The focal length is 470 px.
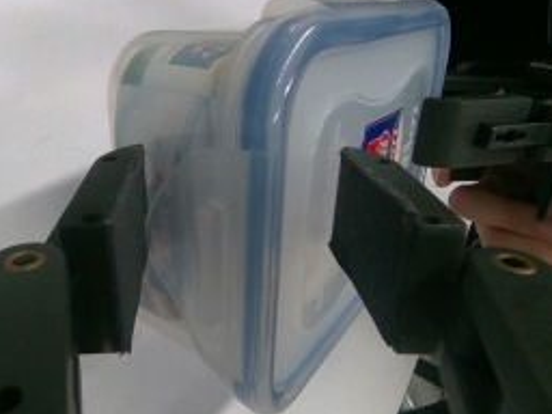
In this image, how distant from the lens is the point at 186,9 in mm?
223

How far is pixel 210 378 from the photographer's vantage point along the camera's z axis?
0.554 ft

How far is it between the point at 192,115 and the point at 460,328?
0.217 feet

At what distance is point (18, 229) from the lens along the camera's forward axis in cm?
12.8

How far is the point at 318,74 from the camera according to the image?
103 mm

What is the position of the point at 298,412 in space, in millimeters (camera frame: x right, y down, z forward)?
(9, 86, 201)

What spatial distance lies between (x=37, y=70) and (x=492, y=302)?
148 mm

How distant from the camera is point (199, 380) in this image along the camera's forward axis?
0.164 meters

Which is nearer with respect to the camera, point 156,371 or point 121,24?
point 156,371

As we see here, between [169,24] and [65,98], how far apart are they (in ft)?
0.251

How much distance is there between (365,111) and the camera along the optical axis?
0.140m

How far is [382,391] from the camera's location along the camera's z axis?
0.260m

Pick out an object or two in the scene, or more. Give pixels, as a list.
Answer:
- container (294, 205)

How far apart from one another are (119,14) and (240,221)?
0.135 m

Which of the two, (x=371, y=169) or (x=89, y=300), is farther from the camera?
(x=371, y=169)

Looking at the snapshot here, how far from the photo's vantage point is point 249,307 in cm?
10.5

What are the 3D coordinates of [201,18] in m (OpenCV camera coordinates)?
(-0.038, -0.095, 0.231)

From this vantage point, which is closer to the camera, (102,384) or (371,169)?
(371,169)
